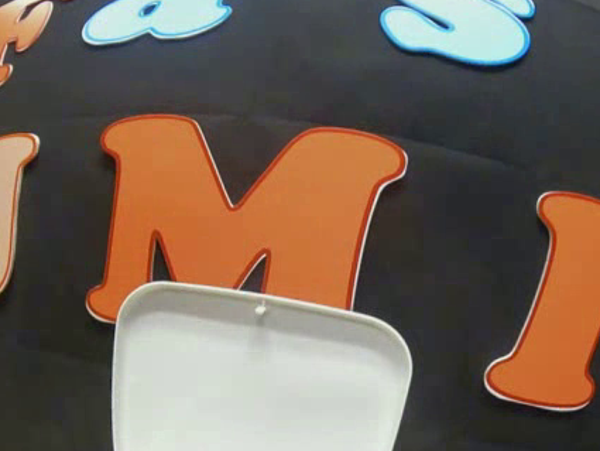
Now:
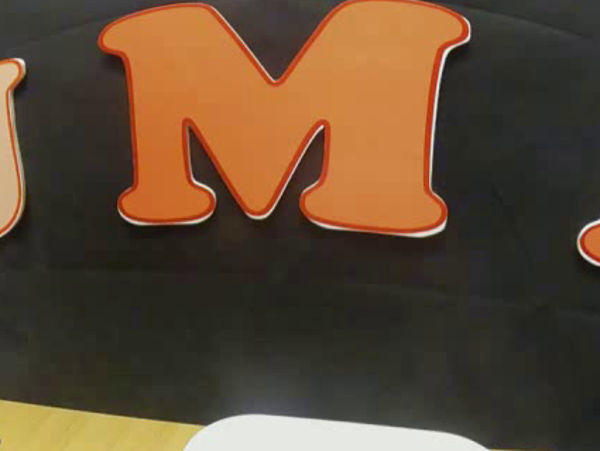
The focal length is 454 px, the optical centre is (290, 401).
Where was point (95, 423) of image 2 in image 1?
out of view
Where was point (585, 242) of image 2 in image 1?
[491, 377]
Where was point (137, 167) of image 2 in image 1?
[108, 267]
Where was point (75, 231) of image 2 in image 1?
[47, 312]
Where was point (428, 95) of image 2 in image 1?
[358, 231]
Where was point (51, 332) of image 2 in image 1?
[8, 401]
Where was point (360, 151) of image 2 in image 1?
[293, 281]
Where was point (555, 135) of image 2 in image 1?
[474, 271]
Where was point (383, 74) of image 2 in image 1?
[325, 210]
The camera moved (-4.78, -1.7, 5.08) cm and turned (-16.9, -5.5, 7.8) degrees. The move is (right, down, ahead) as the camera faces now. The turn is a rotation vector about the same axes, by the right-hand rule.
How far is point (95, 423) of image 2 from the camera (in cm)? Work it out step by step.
Same point in image 1: out of view, so can't triangulate
Depth ≈ 75.9 cm
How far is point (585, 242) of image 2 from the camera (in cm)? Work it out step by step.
Same point in image 1: (491, 377)
Lens distortion: too large to triangulate
Depth ≈ 37.9 cm
